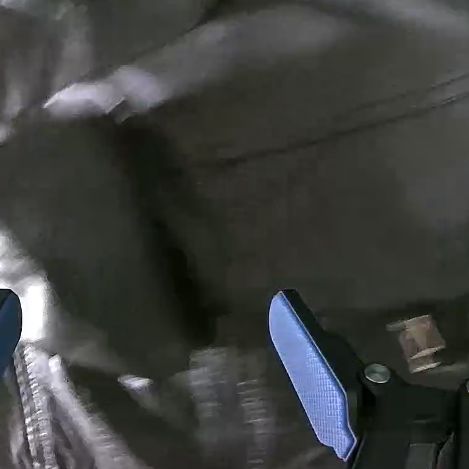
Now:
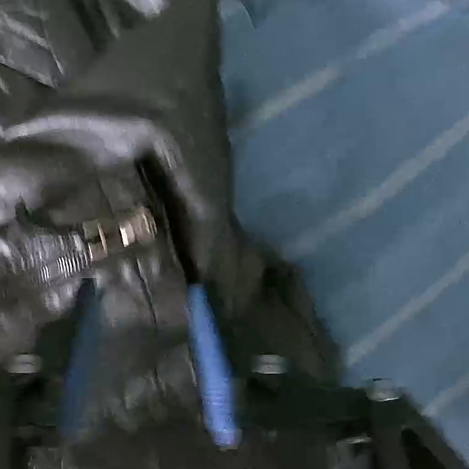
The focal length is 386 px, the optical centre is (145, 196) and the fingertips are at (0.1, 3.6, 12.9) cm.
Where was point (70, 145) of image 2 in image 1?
[387, 19]
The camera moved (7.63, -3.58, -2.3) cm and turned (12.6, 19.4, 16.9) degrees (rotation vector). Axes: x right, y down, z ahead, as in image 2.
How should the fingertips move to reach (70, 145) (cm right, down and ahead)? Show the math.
In image 1: (387, 19)
Lens distortion: too large to triangulate
Depth by eye ≈ 18.8 cm
Right of the camera = (x − centre x) × depth / focal length = (70 − 145) × 18.8 / 386 = -3.7 cm
Down from the camera = (y − centre y) × depth / focal length = (145 − 196) × 18.8 / 386 = -2.5 cm
From the fingertips = (right, down, depth) − fingertips = (-3.7, -2.5, 18.8) − (0.1, 3.6, 12.9) = (-3.8, -6.1, 5.9) cm
Between the fingers? no
